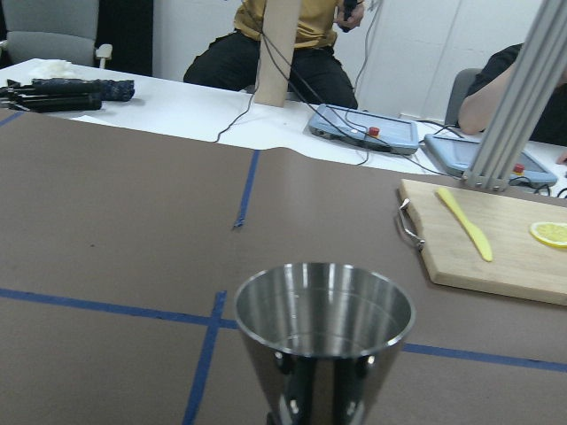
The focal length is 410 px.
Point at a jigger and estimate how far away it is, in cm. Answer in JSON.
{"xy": [325, 327], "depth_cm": 13.4}
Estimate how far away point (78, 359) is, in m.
0.32
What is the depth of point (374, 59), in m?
2.42
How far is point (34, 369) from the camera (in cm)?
30.5
